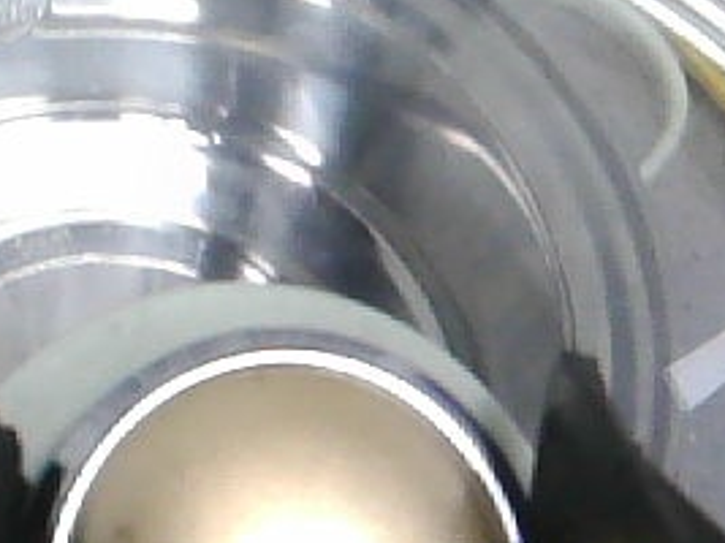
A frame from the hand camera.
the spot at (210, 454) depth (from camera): 108 mm
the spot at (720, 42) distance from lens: 219 mm
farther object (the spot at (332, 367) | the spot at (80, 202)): the spot at (80, 202)
